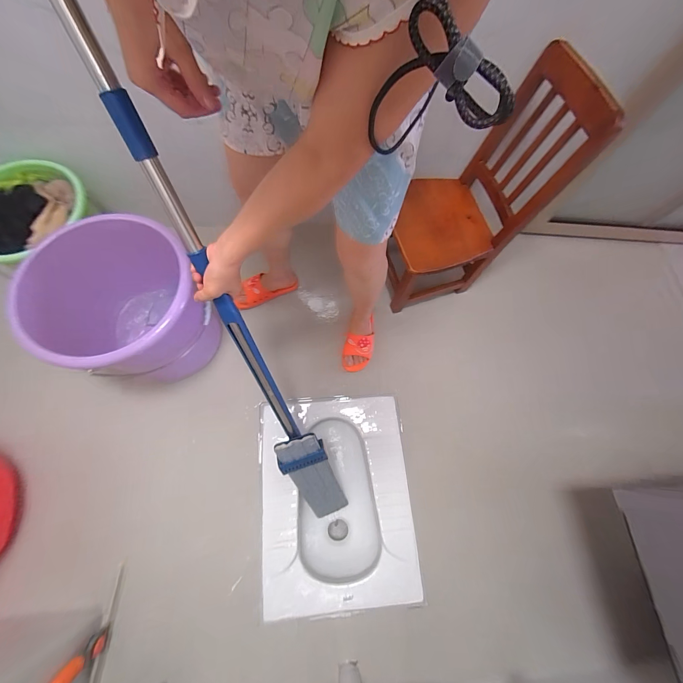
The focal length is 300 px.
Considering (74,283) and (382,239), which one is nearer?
(382,239)

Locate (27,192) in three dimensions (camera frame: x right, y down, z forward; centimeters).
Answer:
(-88.2, -41.7, 85.4)

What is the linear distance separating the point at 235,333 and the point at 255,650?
882 mm

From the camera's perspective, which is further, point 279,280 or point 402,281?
point 279,280

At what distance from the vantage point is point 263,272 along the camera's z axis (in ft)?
3.53

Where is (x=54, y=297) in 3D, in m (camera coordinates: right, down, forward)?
(-0.745, -0.113, 0.792)

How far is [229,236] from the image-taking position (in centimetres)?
44.8

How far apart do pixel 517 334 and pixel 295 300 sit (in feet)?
3.25

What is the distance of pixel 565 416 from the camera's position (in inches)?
44.70

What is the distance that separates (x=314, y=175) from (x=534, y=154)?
27.15 inches

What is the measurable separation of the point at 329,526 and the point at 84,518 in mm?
756

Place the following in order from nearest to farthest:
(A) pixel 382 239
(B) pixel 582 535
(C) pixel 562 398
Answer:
(A) pixel 382 239 → (B) pixel 582 535 → (C) pixel 562 398

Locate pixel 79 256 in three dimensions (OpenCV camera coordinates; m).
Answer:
(-0.721, -0.233, 0.838)

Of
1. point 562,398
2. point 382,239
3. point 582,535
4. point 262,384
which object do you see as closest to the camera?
point 382,239

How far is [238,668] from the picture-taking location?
79.2 cm

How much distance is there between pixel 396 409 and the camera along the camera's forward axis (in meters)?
0.99

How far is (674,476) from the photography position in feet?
2.81

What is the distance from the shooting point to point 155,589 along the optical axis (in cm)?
85.8

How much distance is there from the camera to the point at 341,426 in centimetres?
102.7

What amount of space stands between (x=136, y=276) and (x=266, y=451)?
2.327 feet

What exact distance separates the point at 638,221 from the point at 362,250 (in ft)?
4.23

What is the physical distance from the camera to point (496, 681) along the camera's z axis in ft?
2.43

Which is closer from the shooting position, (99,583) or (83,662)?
(83,662)
